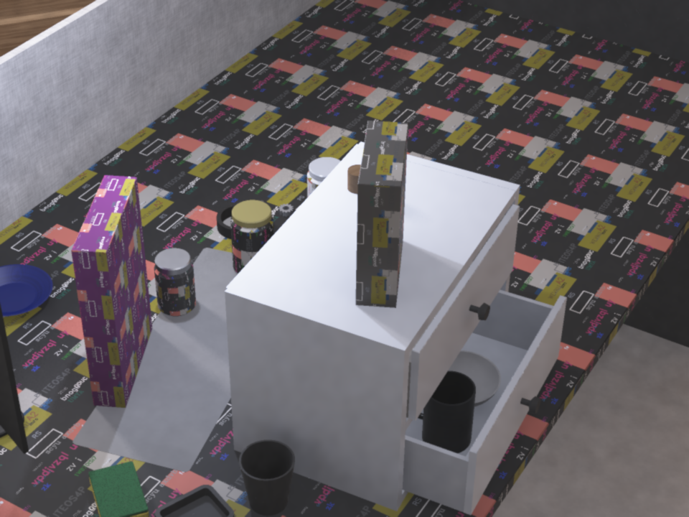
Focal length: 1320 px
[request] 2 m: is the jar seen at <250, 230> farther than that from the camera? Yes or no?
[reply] Yes
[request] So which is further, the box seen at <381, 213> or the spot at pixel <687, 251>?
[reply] The spot at pixel <687, 251>
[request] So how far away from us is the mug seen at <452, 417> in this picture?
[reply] 2.03 m
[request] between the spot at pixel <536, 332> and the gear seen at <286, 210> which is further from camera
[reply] The gear seen at <286, 210>
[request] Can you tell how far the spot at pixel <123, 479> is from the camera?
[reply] 2.03 m
